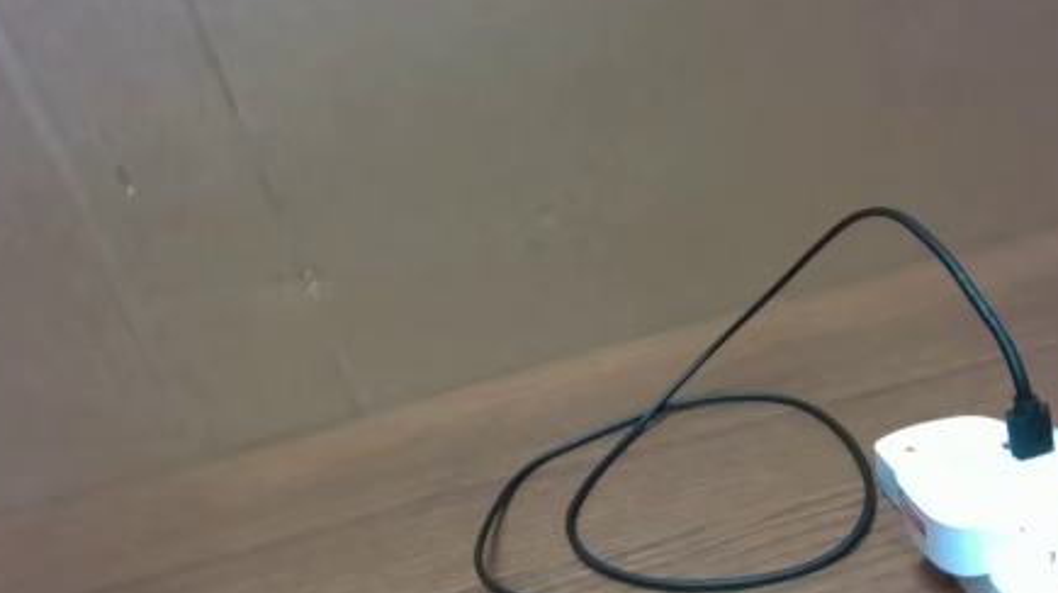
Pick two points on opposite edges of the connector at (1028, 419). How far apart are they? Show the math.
Actual size ~ 2.3 cm
Edge pixels: (1025, 396), (1033, 456)
Size in pixels = sqrt((1033 - 1025)**2 + (456 - 396)**2) = 61 px
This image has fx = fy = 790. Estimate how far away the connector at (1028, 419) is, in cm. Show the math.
Distance = focal length * actual size / size in pixels = 790 * 2.3 / 61 = 29.8 cm
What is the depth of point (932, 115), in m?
0.572
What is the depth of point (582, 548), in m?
0.413
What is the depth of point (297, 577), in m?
0.470
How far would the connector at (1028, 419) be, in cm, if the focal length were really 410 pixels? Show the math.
Distance = focal length * actual size / size in pixels = 410 * 2.3 / 61 = 15.5 cm
